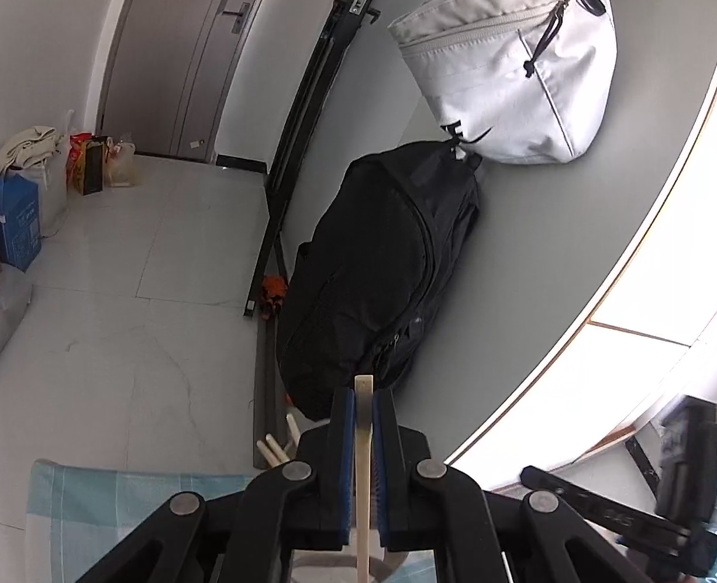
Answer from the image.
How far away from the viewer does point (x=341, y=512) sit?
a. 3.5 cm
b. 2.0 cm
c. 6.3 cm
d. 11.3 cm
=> c.
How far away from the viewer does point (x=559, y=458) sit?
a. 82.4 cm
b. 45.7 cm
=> a.
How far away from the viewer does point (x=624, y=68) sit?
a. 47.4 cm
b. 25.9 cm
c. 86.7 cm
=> b.
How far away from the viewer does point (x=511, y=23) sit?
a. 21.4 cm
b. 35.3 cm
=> a.
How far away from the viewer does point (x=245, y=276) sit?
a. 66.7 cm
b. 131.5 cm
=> b.
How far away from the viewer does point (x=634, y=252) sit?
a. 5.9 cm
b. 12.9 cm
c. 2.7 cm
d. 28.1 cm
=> d.
